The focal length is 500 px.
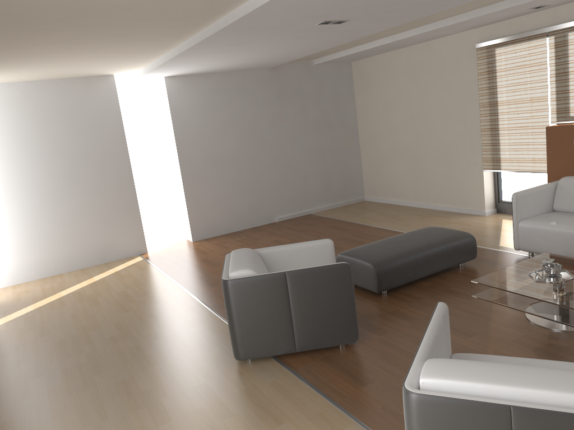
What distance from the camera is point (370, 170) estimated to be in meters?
8.98

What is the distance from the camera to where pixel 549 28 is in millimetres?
5609

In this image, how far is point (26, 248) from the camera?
662cm

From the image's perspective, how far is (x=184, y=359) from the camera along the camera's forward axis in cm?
379

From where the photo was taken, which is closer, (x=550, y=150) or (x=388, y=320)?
(x=388, y=320)

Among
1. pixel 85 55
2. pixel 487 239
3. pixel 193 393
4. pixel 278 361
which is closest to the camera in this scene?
pixel 193 393

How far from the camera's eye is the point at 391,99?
8.13m

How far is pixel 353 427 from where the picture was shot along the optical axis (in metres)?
2.71

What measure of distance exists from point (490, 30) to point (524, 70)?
0.73 metres

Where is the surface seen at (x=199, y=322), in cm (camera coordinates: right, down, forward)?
(-79, 97, 448)

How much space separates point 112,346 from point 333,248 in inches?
80.4

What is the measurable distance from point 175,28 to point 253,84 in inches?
142

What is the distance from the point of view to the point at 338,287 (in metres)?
3.48

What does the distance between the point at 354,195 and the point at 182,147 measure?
11.0 feet

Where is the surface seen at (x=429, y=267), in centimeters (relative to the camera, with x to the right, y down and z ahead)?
(134, 50, 468)

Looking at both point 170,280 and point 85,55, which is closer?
point 85,55

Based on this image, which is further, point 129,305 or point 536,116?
point 536,116

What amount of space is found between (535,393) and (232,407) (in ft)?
6.25

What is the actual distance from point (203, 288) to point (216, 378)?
6.69 ft

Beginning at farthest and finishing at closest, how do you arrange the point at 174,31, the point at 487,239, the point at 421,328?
the point at 487,239, the point at 174,31, the point at 421,328

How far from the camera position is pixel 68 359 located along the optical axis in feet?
13.3

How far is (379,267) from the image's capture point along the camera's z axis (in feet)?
14.5

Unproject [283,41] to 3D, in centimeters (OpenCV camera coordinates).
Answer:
(-3, -190, 544)
